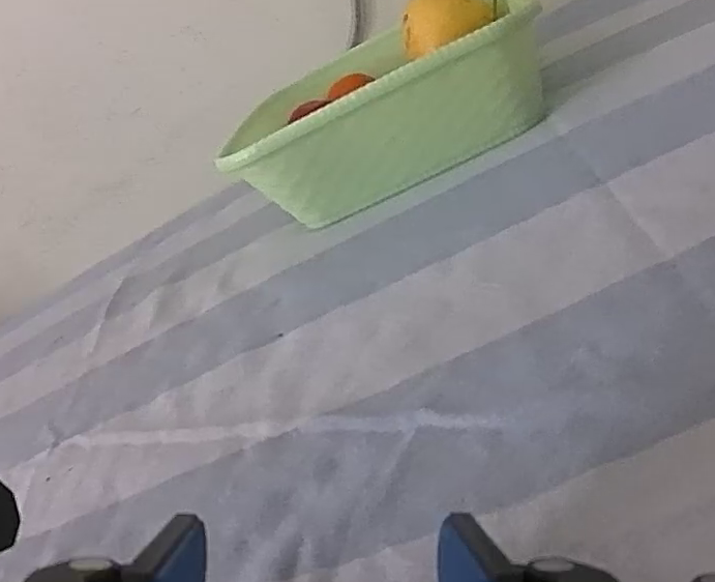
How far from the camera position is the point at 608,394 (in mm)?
182

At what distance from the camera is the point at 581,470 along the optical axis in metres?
0.167

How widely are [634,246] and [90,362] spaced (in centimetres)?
28.3

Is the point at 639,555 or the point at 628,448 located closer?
the point at 639,555

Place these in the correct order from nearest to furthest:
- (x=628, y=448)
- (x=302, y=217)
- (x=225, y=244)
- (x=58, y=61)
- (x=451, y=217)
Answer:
(x=628, y=448)
(x=451, y=217)
(x=302, y=217)
(x=225, y=244)
(x=58, y=61)

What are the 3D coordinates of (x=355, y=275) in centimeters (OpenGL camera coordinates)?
(-0.1, 0.6, -30.6)

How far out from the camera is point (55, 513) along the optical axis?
10.75 inches

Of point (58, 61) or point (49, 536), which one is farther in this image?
point (58, 61)

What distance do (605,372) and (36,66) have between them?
512mm

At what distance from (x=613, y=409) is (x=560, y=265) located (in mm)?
71

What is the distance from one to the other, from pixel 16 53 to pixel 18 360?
0.246 metres

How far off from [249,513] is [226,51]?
0.421 meters

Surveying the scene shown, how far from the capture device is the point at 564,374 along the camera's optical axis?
196 millimetres

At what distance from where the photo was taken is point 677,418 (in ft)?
0.537

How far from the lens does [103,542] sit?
239mm

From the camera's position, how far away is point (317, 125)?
0.331m

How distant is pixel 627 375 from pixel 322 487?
0.088 meters

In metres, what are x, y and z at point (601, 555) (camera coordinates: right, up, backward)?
(0.051, -0.053, -0.145)

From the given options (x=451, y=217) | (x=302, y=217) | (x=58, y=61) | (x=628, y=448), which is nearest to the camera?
(x=628, y=448)

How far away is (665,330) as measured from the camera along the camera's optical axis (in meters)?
0.189

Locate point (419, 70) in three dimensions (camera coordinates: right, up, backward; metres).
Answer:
(0.027, 0.093, -0.317)

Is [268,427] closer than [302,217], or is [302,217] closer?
[268,427]

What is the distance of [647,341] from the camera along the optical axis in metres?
0.190
